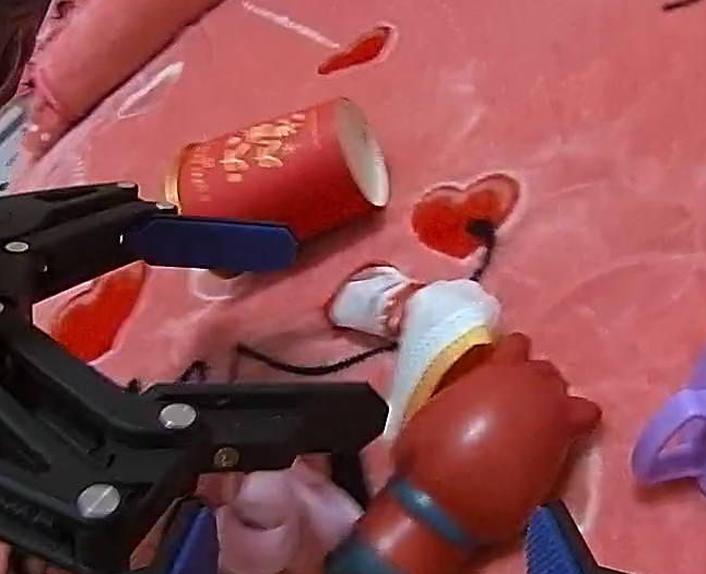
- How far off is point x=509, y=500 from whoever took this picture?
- Depth: 6.2 inches.
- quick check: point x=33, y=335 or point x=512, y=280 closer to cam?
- Point x=33, y=335 is closest.
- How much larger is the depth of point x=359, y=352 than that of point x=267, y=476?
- Point x=359, y=352 is farther by 2.6 inches.
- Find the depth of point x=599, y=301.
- Estimated at 8.1 inches.
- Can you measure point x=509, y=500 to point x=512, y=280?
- About 3.7 inches.
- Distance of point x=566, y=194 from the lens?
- About 9.6 inches.
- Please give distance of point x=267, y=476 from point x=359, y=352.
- 3.0 inches or so.
